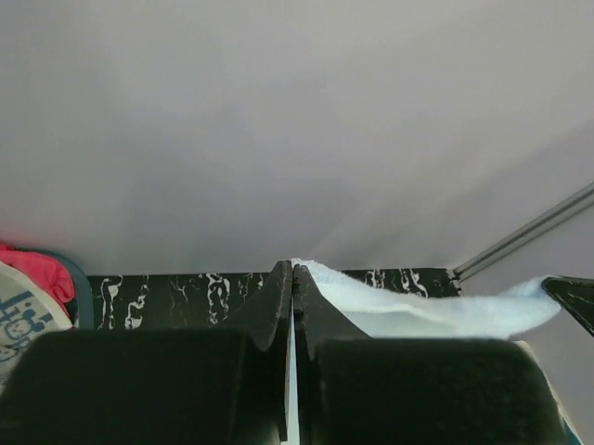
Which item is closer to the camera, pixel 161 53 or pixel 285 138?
pixel 161 53

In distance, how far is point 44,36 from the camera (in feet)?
0.82

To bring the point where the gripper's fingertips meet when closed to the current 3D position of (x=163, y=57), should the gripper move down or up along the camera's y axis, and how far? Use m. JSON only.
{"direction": "up", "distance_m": 0.152}

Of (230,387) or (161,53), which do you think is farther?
(161,53)

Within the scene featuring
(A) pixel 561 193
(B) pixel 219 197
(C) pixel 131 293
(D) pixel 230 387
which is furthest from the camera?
(A) pixel 561 193

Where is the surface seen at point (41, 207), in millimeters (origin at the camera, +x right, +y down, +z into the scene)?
(-282, -21, 393)

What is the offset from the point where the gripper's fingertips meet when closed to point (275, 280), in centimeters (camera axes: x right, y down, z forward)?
(-0.6, -0.2, -3.3)

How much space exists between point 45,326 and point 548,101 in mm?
690

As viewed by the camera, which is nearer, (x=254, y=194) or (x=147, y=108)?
(x=147, y=108)

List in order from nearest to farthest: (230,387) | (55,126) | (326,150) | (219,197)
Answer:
(230,387) < (55,126) < (326,150) < (219,197)

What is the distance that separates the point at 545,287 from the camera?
323 mm

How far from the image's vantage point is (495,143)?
1.615 ft

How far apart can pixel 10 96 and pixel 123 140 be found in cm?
8.8

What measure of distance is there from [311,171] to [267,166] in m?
0.06

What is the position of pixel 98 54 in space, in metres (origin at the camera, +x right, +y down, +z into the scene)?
(-0.149, -0.129, 0.268)

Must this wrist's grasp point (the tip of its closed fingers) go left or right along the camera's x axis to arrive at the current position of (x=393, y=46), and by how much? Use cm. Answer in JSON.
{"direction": "right", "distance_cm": 8.8}

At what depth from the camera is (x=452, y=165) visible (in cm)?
51.5

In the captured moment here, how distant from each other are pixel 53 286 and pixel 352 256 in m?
0.49

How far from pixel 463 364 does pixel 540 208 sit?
2.800 feet

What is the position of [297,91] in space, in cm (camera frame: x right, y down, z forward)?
(-0.1, -12.7, 34.0)

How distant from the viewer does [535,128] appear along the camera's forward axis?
0.48 meters

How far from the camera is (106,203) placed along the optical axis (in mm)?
412

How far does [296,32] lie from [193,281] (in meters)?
0.44

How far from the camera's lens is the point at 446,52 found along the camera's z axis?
342 mm

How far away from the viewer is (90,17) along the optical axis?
0.24 metres

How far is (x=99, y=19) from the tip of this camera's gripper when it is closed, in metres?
0.23

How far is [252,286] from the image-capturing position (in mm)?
652
